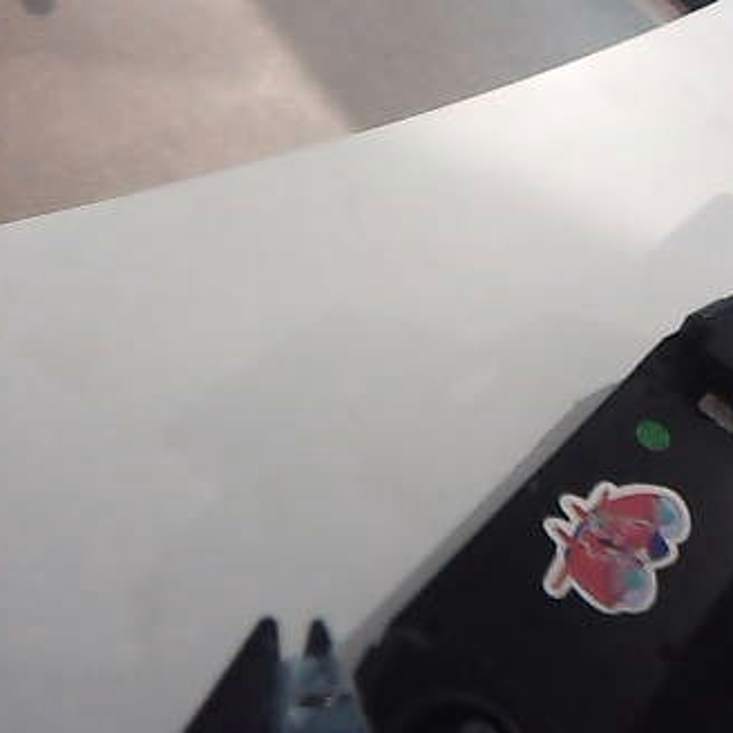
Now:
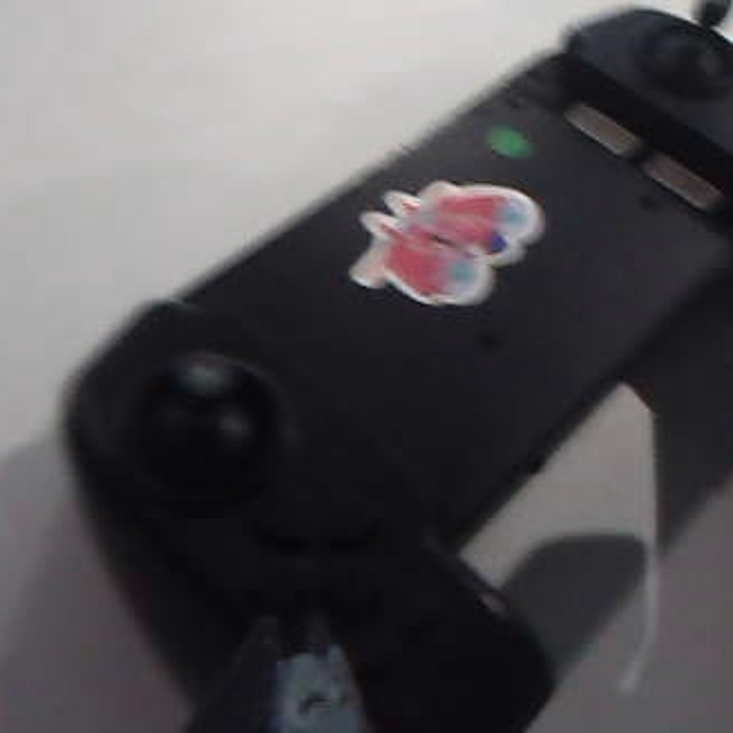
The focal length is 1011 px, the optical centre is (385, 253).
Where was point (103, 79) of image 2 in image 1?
[365, 279]
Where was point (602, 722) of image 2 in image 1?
out of view
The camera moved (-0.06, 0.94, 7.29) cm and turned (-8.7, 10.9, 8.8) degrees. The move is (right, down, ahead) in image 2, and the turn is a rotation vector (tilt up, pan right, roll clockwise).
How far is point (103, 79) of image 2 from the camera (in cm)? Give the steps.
In image 1: (365, 279)
Lens distortion: small
Without the rotation = (365, 279) rotated by (8.7, -10.9, -8.8) degrees = (161, 142)
Shift in y = 142 - 79 = 63 px
Pixels from centre = 142 - 253 = -111 px
Depth = (focal length * move down - pixels from centre * move ahead) / shift = (1011 * 0.94 - (-111) * 7.29) / 63 = (950.34 - (-809.19)) / 63 = 1759.53 / 63 = 27.9 cm
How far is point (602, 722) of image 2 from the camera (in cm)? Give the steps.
In image 1: out of view, so can't triangulate
Estimated depth: about 21.3 cm
